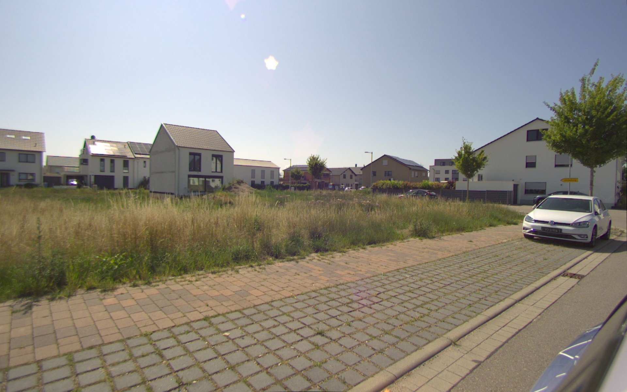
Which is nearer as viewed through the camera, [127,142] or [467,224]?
[467,224]

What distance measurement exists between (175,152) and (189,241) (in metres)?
38.3

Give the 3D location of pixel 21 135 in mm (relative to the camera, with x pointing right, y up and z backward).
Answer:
(-47008, 8977, -52992)

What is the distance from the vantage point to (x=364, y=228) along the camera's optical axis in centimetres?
873

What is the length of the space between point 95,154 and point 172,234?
60.3m

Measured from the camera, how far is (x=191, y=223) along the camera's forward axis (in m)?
6.60

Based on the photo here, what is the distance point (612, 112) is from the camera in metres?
13.0

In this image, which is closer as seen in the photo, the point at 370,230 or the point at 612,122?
the point at 370,230

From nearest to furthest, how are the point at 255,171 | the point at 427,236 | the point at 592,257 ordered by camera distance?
the point at 592,257
the point at 427,236
the point at 255,171

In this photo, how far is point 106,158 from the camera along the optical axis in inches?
2249

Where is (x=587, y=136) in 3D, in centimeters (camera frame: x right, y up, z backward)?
(1137, 220, -1325)

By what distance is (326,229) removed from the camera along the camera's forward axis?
8.27 m

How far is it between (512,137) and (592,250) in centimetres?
3351

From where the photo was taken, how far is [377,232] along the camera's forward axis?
28.7ft

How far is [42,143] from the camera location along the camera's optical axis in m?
52.9

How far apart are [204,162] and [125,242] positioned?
39815 mm

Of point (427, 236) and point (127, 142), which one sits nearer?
point (427, 236)

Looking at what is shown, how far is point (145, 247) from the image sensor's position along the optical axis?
529 centimetres

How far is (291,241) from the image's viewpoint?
715 centimetres

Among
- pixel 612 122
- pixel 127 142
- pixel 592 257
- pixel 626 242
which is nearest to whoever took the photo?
pixel 592 257

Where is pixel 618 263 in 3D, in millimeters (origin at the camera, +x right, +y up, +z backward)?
(6729, -1498, -7066)

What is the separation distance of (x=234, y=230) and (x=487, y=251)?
606 cm

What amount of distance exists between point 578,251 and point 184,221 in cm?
979
